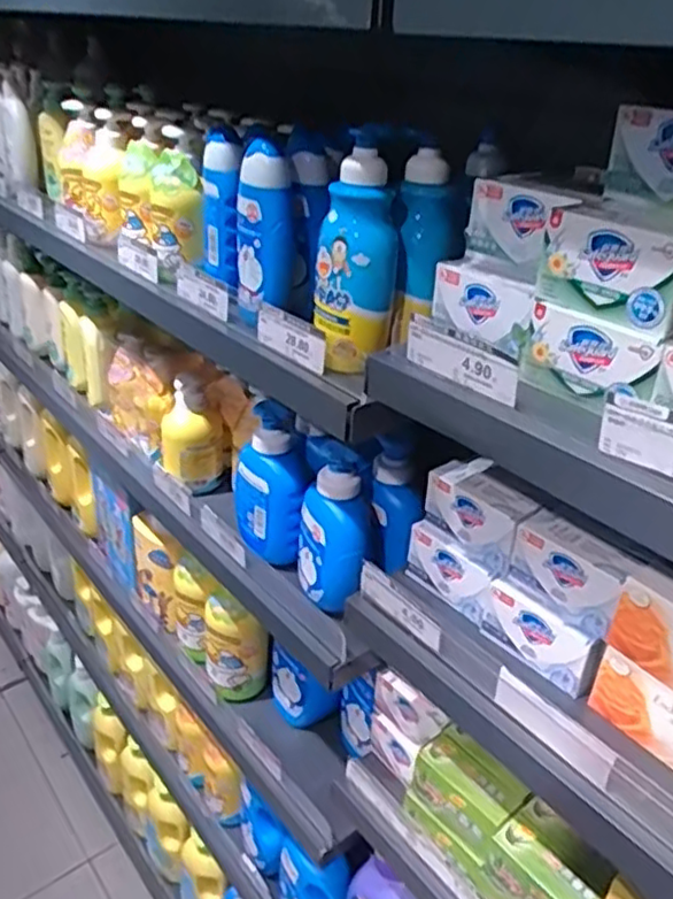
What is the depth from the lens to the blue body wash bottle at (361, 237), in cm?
60.1
